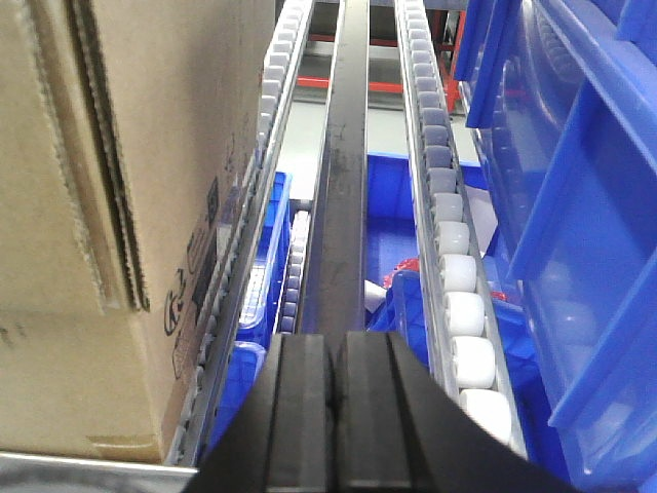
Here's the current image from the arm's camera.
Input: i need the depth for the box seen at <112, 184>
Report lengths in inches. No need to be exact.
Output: ~6 in.
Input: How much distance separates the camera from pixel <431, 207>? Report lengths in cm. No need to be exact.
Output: ~42 cm.
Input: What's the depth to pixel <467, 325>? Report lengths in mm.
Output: ~335 mm.
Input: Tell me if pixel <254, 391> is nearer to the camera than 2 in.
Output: Nope.
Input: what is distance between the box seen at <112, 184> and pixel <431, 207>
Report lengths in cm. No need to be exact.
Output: ~31 cm.
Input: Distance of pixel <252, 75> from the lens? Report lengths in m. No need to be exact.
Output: ~0.37 m.
